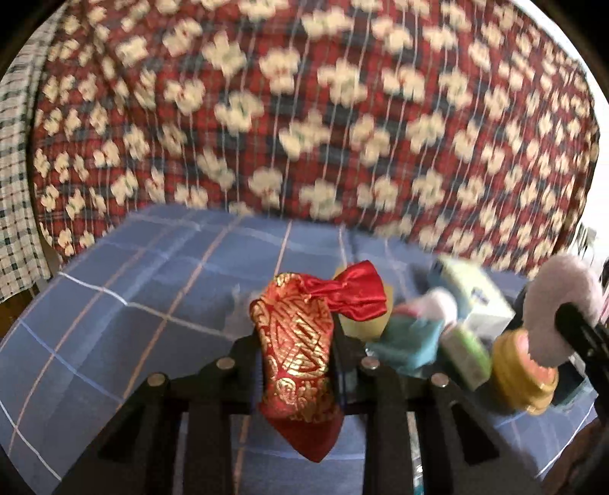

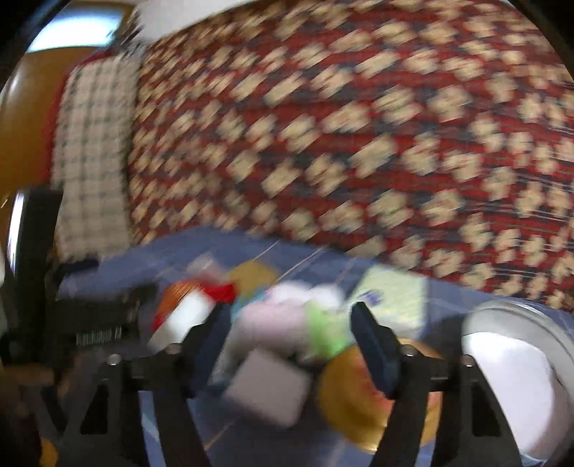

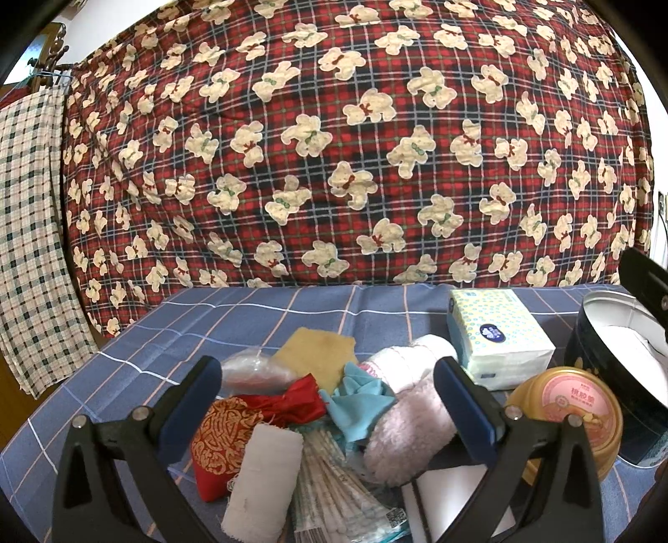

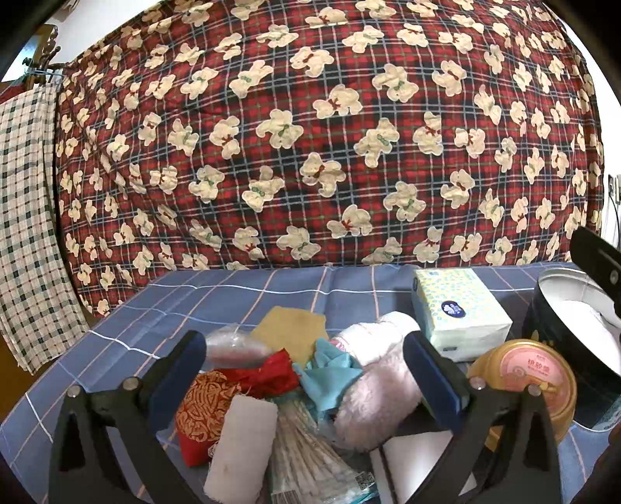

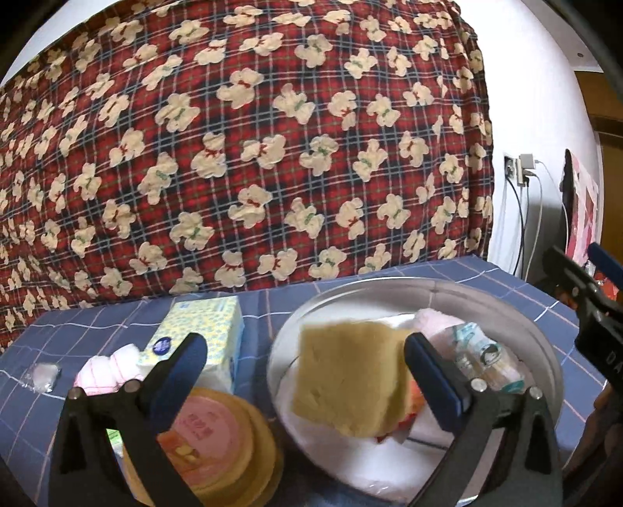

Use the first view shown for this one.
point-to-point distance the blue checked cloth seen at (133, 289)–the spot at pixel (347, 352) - 0.227 m
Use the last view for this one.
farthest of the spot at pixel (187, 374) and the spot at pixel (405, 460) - the spot at pixel (405, 460)
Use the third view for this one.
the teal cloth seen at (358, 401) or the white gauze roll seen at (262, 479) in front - the white gauze roll
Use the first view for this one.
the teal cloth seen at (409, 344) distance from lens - 0.155 m
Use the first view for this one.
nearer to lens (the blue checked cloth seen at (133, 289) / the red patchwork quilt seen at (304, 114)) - the blue checked cloth
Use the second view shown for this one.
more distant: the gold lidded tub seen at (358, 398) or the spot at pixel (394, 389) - the gold lidded tub seen at (358, 398)
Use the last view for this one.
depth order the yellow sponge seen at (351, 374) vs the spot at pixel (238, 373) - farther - the spot at pixel (238, 373)
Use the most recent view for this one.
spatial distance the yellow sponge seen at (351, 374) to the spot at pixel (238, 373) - 0.173 m
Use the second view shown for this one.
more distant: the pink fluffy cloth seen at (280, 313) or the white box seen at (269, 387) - the pink fluffy cloth
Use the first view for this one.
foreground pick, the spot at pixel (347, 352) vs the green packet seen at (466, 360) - the spot at pixel (347, 352)
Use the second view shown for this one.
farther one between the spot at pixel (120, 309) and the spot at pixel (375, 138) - the spot at pixel (375, 138)
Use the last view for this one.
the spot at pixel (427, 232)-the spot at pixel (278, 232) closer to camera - the spot at pixel (278, 232)
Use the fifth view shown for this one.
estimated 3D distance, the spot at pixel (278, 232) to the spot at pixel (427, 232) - 0.339 m
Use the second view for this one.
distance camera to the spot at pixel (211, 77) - 0.458 m
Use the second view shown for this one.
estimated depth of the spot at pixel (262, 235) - 0.561 m
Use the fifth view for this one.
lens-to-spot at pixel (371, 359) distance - 0.108 m
